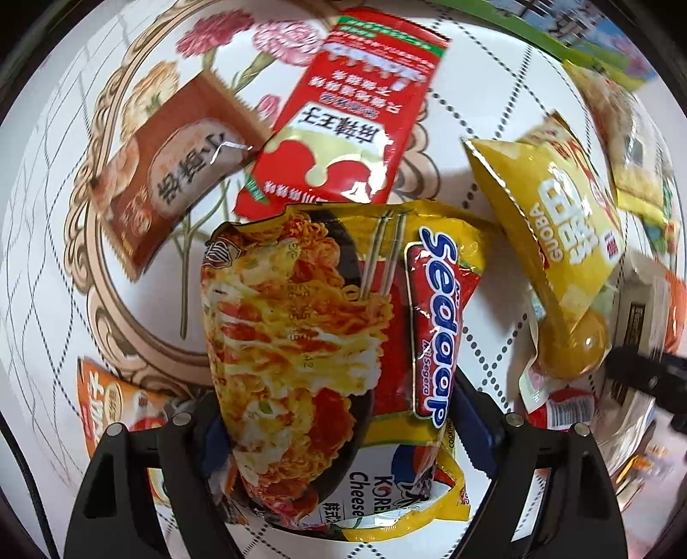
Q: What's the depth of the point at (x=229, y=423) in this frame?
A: 8.2 cm.
